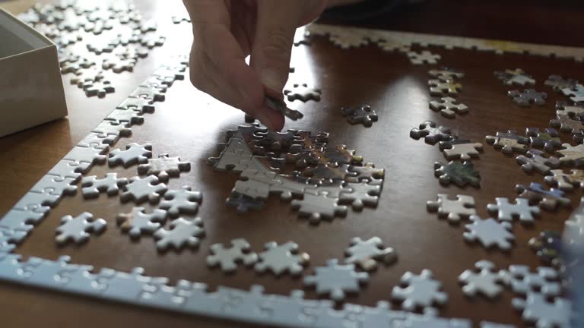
[request] What's the physical length of the pile of puzzle pieces located at (304, 175)?
[reply] About 8.8 centimeters.
[request] What's the camera's distance to the pile of puzzle pieces located at (304, 175)?
[reply] Its depth is about 45.7 centimeters.
[request] How far back from the lens is the puzzle piece with printed pattern located at (543, 196)?
[reply] 44.6 centimeters or so.
[request] Please tell me how long the puzzle piece with printed pattern located at (543, 196) is.
[reply] Somewhere around 2.8 centimeters.
